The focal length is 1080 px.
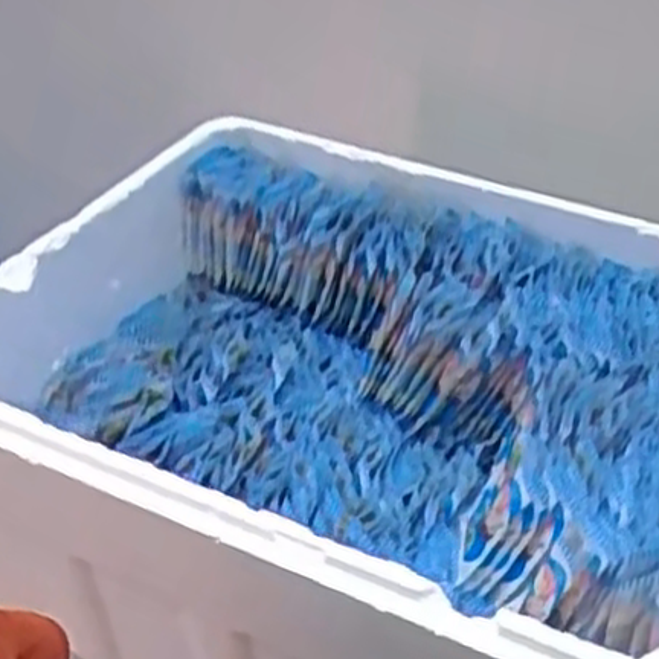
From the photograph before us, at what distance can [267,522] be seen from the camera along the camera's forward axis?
1.937 feet

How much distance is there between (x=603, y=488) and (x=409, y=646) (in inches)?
6.59

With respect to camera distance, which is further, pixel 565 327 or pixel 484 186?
pixel 484 186

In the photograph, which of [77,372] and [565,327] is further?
[77,372]

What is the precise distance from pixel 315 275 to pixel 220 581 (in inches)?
13.67

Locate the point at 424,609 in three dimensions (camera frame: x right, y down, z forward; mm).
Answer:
(49, 144, 542)

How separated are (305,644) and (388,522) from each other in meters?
0.168

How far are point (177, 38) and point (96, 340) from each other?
0.968 feet

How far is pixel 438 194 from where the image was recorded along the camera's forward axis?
896 mm

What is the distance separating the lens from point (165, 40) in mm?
1005

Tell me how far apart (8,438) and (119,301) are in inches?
10.01

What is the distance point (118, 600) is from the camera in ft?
2.292

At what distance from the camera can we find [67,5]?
1.095 m

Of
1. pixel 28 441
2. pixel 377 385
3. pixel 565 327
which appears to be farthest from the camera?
pixel 377 385

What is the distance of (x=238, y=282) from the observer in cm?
97.6

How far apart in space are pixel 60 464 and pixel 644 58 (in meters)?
0.411

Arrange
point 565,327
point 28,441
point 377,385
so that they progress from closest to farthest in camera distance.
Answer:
point 28,441, point 565,327, point 377,385

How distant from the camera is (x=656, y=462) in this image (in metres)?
0.657

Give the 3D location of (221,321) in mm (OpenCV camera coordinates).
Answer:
(-91, -6, 937)

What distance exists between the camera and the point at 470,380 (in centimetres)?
78.9

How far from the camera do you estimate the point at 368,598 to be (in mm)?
554

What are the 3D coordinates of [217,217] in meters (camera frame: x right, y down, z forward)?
(-0.095, -0.094, 0.951)

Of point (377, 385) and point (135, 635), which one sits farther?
point (377, 385)
